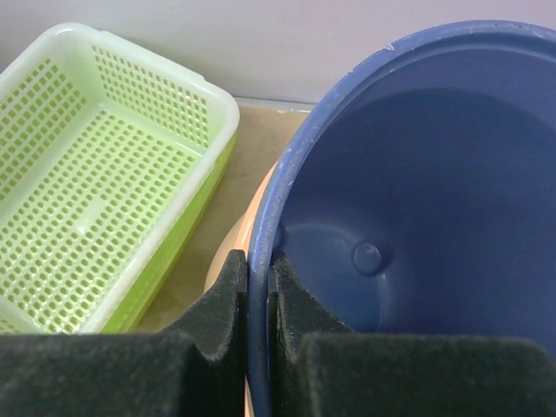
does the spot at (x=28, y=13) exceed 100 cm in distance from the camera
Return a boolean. false
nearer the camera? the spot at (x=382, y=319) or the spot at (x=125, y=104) spot at (x=382, y=319)
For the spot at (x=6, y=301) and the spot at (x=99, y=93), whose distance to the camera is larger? spot at (x=99, y=93)
